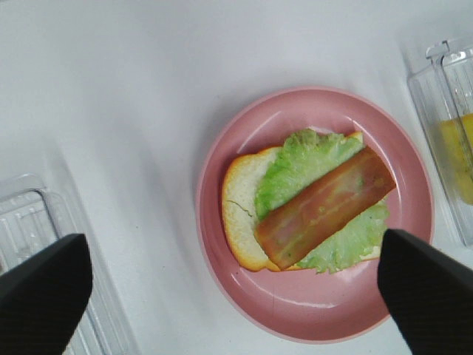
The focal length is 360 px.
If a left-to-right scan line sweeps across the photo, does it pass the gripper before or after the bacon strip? Before
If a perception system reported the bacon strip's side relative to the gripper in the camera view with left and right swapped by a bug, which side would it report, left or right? Left
